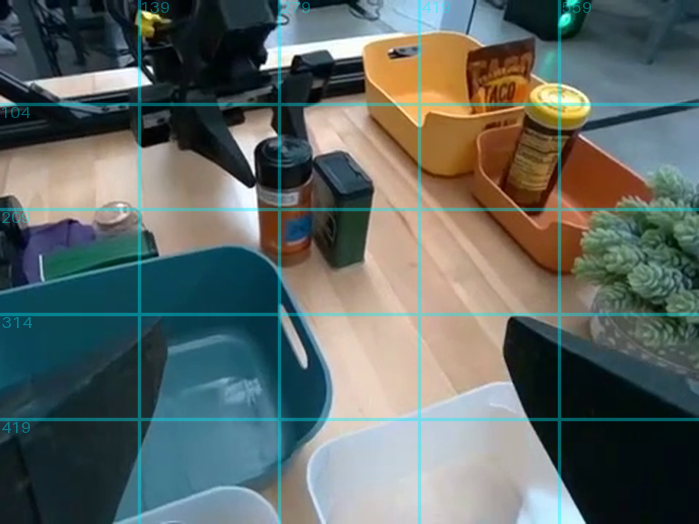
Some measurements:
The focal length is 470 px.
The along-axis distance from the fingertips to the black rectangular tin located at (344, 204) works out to 10.4 inches.
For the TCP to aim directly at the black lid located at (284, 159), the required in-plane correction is 0.6 inches to the left and 0.2 inches up.
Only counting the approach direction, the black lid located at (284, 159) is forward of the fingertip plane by 10.3 inches.
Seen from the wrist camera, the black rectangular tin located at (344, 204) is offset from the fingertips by 1.2 inches to the right.
